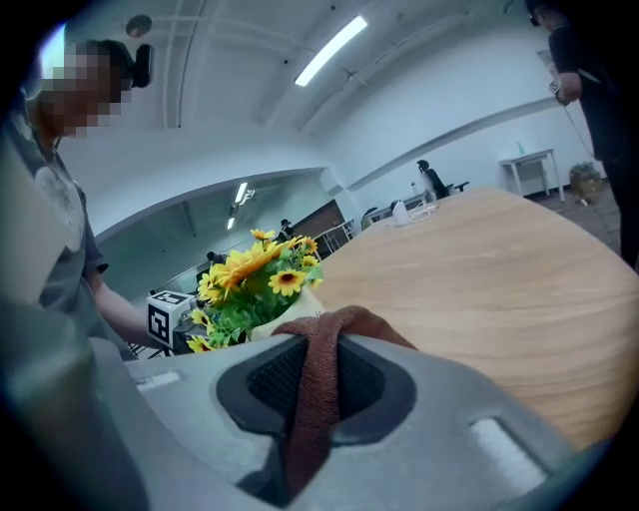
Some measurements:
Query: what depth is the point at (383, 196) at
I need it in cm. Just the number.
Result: 292.4
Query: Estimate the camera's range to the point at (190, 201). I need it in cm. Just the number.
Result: 318.4
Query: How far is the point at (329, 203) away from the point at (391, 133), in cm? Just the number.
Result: 213.9
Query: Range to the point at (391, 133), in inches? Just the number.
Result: 83.5
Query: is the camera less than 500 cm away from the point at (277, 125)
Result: yes
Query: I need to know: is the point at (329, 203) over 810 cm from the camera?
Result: no
